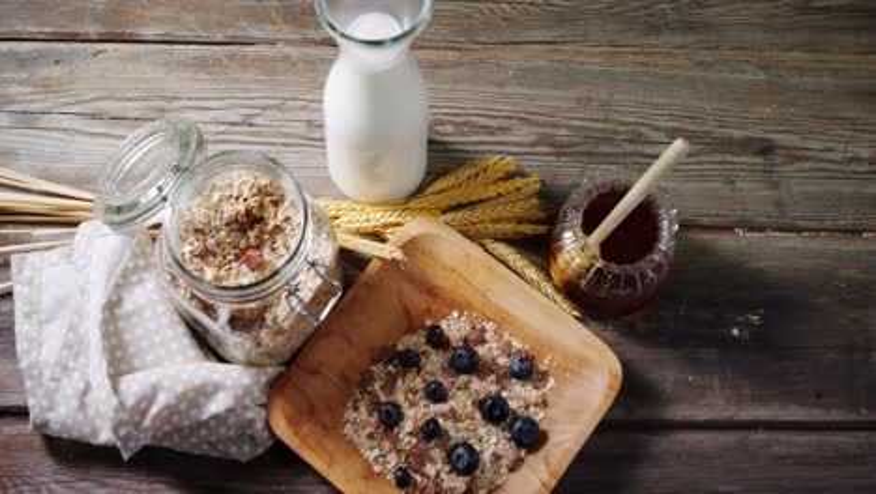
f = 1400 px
Q1. please estimate depth for the polka dot cloth napkin near (126, 356)
Answer in cm. Digits only.
A1. 89.3

Q2. depth of the wooden honey dipper
Answer in cm. Digits only.
A2. 87.1

Q3. Report the point-to-point distance between the glass jar lid near (146, 173) and the wooden honey dipper near (635, 197). Answer in cm. Digits only.
A3. 30.9

